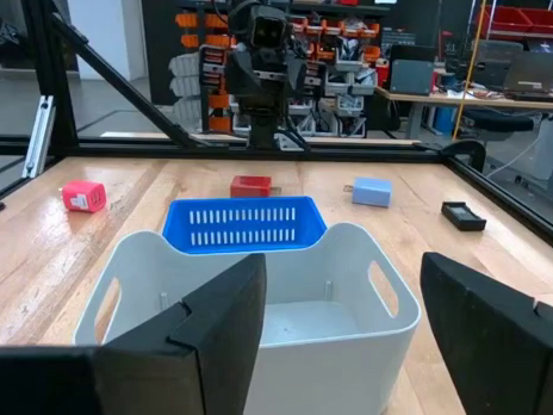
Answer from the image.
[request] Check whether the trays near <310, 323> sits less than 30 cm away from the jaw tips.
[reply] yes
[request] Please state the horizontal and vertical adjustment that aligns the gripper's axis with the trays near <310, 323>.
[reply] left by 0.7 cm, down by 15.3 cm
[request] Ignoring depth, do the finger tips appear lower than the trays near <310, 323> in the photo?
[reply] no
